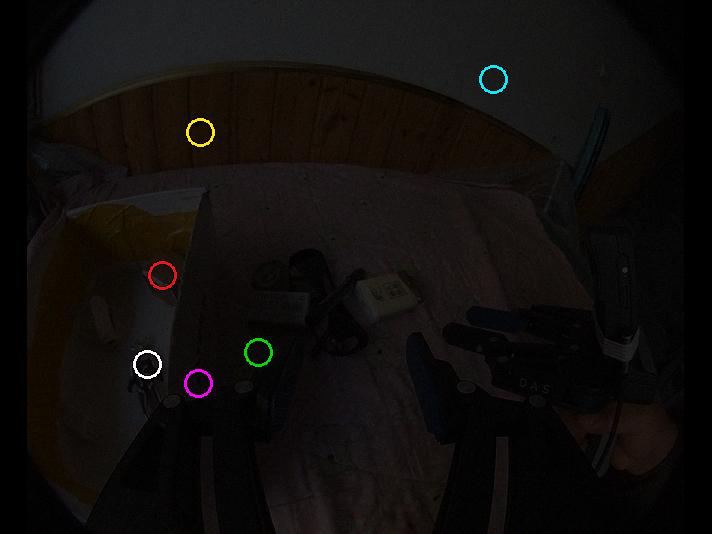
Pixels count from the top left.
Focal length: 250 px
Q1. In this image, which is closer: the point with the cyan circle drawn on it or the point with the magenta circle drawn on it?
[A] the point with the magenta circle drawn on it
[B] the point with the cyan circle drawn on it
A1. [A]

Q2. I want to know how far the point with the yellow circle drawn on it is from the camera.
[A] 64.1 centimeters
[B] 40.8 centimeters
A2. [B]

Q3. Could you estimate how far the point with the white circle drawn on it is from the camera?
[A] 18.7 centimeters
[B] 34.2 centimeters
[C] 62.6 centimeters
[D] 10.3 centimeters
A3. [A]

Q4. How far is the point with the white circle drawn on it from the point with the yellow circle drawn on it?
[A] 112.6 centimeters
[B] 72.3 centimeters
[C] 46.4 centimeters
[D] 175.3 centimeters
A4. [C]

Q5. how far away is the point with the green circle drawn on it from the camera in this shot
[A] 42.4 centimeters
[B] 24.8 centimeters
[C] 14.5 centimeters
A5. [B]

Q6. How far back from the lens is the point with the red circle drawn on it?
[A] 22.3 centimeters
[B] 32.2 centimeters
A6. [A]

